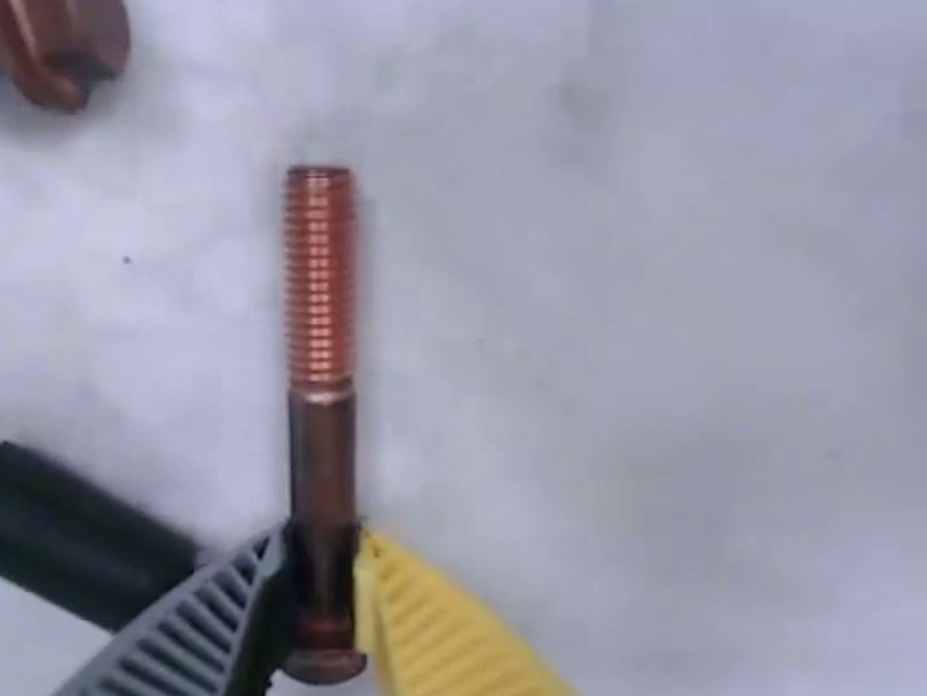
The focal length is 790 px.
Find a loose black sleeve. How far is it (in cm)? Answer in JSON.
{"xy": [64, 538], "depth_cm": 11.5}
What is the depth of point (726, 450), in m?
0.12
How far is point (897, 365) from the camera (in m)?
0.11
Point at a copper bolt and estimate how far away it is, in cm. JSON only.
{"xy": [321, 353], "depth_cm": 11.0}
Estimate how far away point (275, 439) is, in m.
0.12
